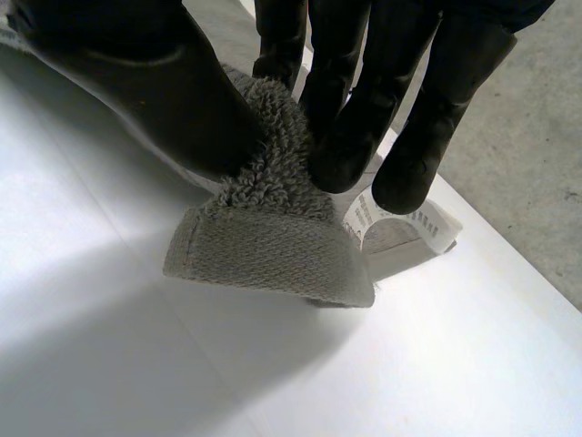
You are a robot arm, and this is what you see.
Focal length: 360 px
Tell me which of pixel <142, 221> and pixel <526, 301> sits nearer to the lens. -> pixel <142, 221>
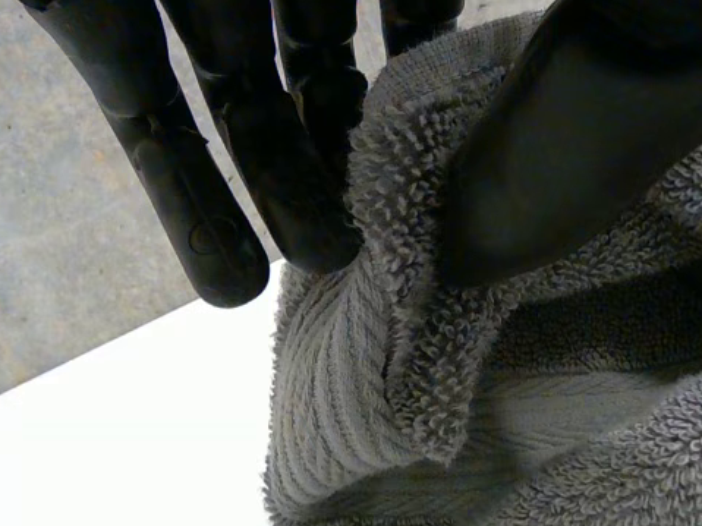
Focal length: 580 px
Tell me which of pixel <81, 400> and pixel <147, 459> sits nearer to the lens. -> pixel <147, 459>
